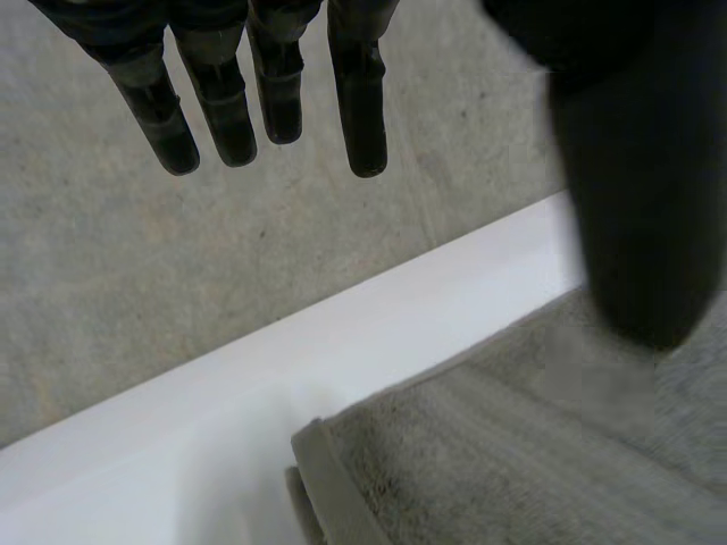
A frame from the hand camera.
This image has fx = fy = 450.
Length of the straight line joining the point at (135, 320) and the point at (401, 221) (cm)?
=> 33
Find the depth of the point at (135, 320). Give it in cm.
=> 47
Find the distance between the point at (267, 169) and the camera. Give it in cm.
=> 51
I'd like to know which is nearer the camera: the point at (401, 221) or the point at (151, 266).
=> point at (151, 266)
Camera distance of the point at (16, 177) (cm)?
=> 42
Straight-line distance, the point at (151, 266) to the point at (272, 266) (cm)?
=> 13
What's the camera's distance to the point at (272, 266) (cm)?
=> 52
